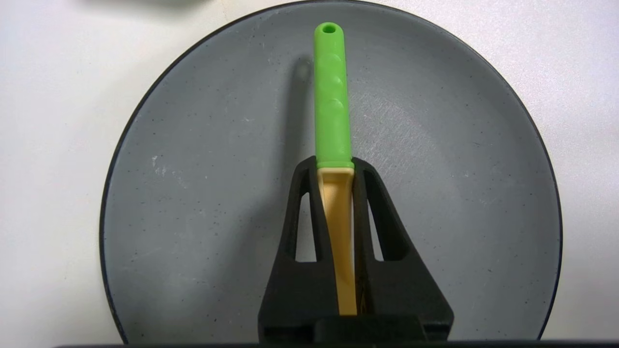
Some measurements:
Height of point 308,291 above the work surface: 9.7 centimetres
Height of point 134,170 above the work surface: 1.5 centimetres
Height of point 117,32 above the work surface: 0.0 centimetres
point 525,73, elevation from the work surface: 0.0 centimetres
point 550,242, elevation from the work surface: 2.3 centimetres
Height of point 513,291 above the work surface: 1.7 centimetres
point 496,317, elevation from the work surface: 1.6 centimetres
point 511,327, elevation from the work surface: 2.0 centimetres
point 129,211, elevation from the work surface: 1.5 centimetres
